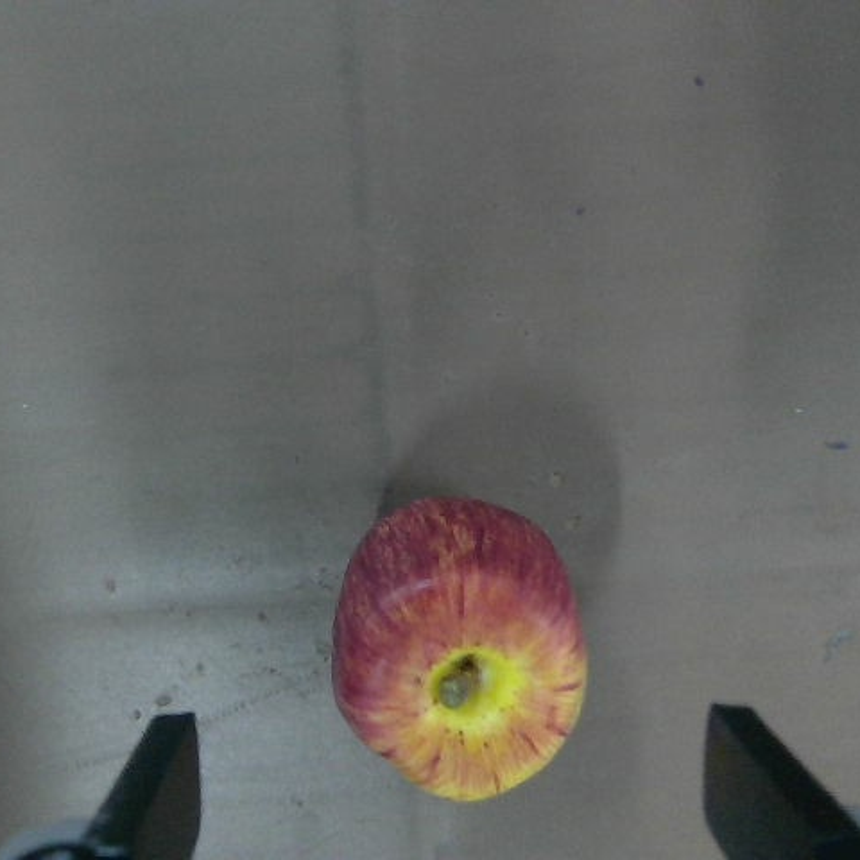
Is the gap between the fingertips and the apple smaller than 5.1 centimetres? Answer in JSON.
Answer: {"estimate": true}
